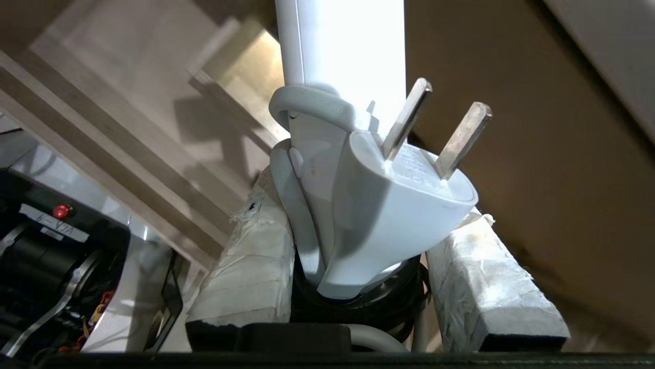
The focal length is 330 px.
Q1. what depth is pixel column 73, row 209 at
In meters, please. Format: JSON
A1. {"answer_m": 0.641}

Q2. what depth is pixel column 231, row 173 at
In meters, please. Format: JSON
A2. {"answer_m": 0.608}

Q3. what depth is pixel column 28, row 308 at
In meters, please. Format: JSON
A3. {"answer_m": 0.674}

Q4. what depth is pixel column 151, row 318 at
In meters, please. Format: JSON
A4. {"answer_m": 0.687}

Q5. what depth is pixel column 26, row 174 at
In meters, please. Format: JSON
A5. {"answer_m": 0.620}

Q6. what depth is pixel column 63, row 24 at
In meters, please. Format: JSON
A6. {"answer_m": 0.523}

